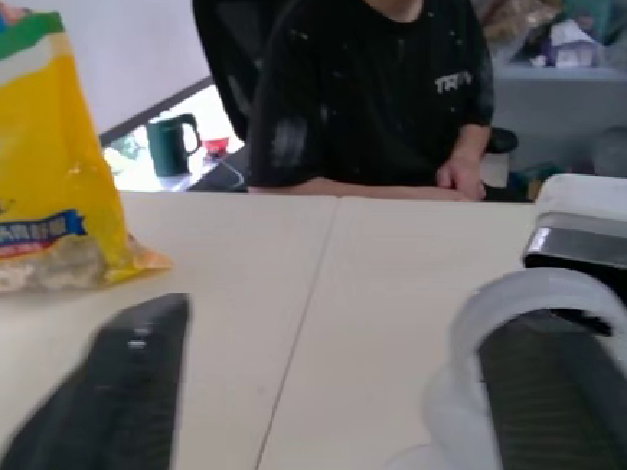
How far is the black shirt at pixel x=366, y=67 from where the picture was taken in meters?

0.902 m

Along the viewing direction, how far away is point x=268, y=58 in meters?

0.892 m

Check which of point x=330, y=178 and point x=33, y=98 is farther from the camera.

point x=330, y=178

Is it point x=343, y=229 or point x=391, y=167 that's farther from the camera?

point x=391, y=167

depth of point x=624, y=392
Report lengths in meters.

0.073 m

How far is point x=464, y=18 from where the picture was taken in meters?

0.984 m

